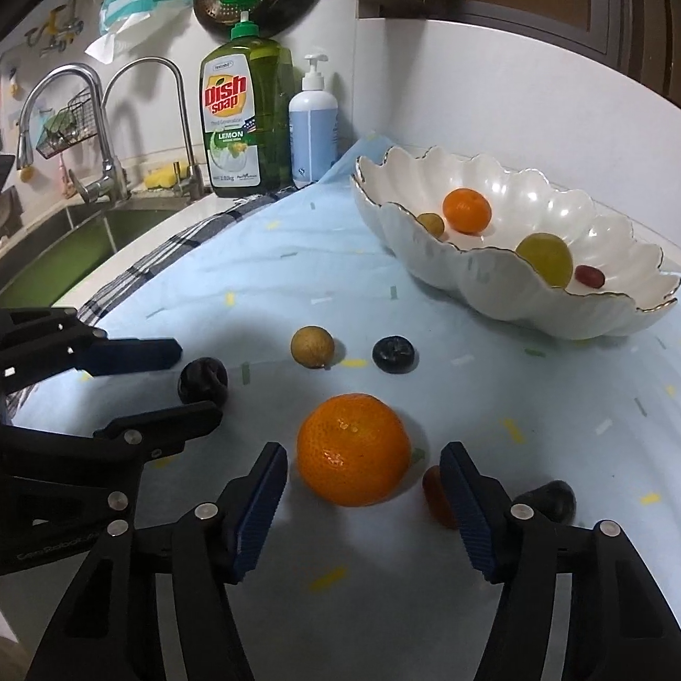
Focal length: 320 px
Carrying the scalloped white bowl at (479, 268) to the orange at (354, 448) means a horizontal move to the left in the frame.
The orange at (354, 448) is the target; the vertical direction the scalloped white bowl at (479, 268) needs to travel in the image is down.
